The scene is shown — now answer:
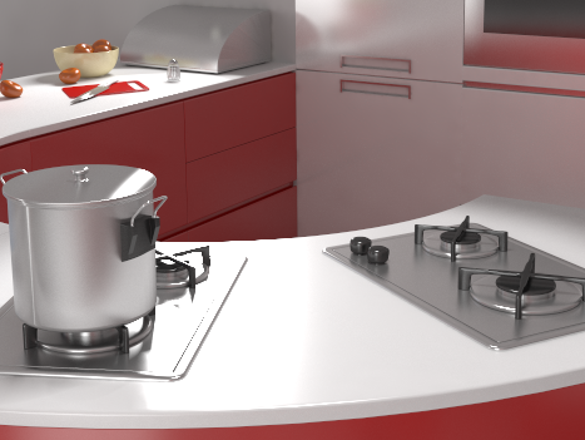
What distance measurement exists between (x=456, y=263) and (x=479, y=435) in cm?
42

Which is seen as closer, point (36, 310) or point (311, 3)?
point (36, 310)

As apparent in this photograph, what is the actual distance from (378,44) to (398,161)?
0.38 m

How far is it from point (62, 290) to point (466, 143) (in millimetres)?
2234

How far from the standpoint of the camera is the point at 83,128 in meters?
2.85

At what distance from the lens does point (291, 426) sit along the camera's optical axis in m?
1.25

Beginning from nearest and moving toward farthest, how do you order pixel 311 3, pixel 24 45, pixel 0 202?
1. pixel 0 202
2. pixel 311 3
3. pixel 24 45

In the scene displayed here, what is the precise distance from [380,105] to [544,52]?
575 millimetres

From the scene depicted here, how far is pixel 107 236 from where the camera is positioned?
133 centimetres

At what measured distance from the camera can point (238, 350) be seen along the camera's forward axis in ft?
4.57

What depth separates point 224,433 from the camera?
1.24m

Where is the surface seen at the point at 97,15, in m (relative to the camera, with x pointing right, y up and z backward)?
(-0.72, 0.76, -4.08)

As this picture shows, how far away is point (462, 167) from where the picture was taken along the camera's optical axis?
3.42 metres

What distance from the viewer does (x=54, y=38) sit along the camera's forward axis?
4.22 m

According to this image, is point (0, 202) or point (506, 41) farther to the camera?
point (506, 41)

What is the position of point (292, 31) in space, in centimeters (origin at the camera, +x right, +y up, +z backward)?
(0, 62, -363)

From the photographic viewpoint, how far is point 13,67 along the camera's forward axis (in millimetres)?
4381

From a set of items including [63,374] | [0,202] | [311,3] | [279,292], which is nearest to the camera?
[63,374]

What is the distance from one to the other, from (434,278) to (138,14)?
2607 mm

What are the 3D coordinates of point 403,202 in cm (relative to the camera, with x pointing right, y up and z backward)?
(36, 6, -357)

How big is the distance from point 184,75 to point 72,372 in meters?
2.21

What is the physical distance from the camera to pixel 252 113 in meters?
3.49

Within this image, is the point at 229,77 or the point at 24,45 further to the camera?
the point at 24,45
